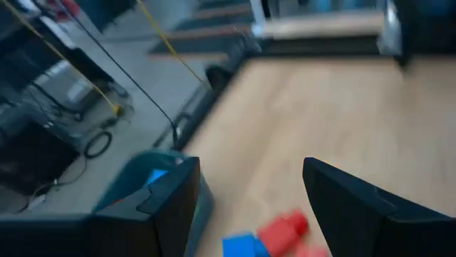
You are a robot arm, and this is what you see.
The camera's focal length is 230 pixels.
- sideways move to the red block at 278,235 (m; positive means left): -0.043
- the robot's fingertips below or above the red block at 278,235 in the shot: above
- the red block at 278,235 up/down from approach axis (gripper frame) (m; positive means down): +0.141
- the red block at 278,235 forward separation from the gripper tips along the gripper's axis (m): 0.105
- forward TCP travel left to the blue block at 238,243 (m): 0.109
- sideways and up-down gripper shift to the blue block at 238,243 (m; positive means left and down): (+0.001, +0.158)
